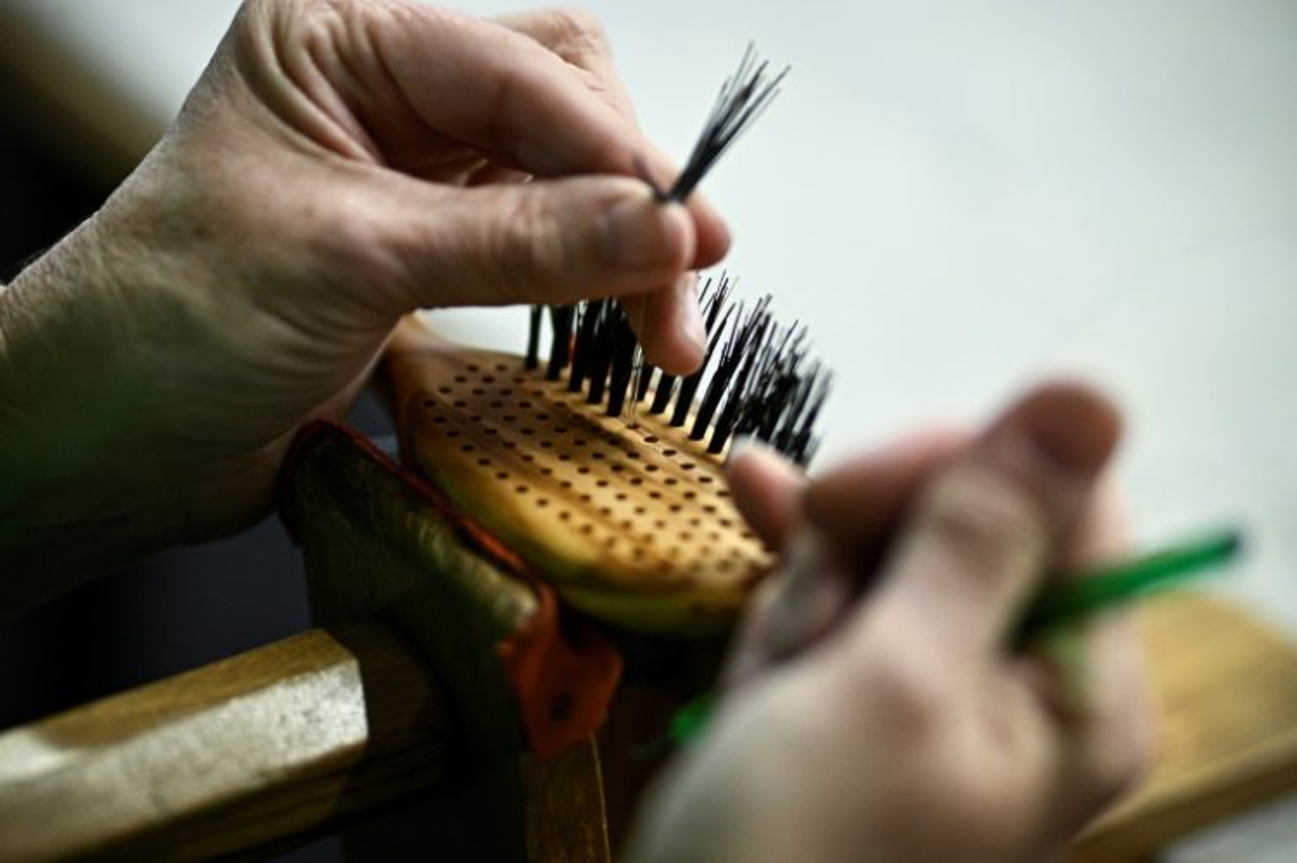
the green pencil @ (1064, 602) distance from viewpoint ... 0.331 metres
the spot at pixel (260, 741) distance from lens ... 0.423 metres
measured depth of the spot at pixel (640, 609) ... 0.413 metres
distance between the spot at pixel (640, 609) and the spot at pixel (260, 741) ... 0.084 metres
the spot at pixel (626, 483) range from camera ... 0.453 metres
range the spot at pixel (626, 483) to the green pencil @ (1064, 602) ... 0.142 metres
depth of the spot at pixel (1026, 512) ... 0.325 metres
